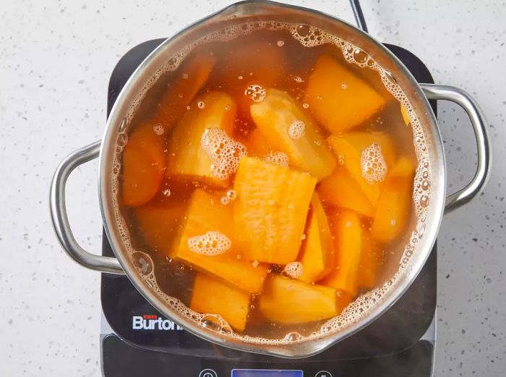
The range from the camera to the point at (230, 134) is 0.589 m.
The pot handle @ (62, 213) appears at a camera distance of 0.569 m.
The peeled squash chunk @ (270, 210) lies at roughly 0.568 m from the camera.
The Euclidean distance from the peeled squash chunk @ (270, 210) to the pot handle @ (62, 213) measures 0.153 m.
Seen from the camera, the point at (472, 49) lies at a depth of 0.683 m.
